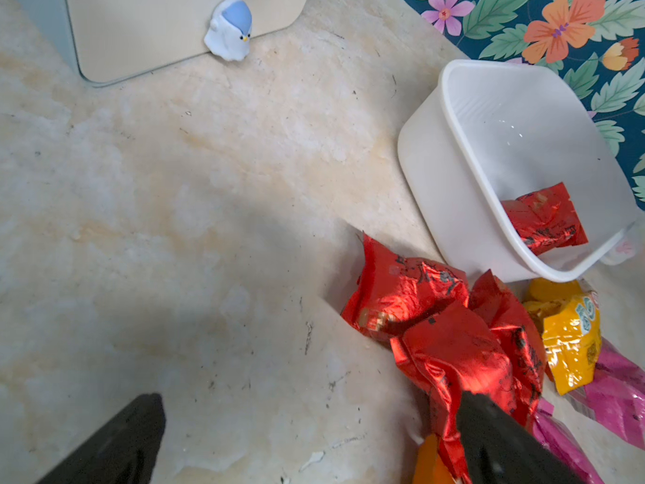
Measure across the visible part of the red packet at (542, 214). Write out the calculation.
Physical span ~ 4.6 cm
Edge pixels: (535, 192), (553, 248)
Span in the image = sqrt((553 - 535)**2 + (248 - 192)**2) = 59 px
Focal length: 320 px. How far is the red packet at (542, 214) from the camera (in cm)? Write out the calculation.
Distance from the camera = focal length * physical span / span in the image = 320 * 4.6 / 59 = 24.9 cm
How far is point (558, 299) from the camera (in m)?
0.23
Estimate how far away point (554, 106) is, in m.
0.33
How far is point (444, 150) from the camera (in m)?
0.22
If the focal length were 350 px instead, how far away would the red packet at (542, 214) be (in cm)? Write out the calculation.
Distance from the camera = focal length * physical span / span in the image = 350 * 4.6 / 59 = 27.3 cm
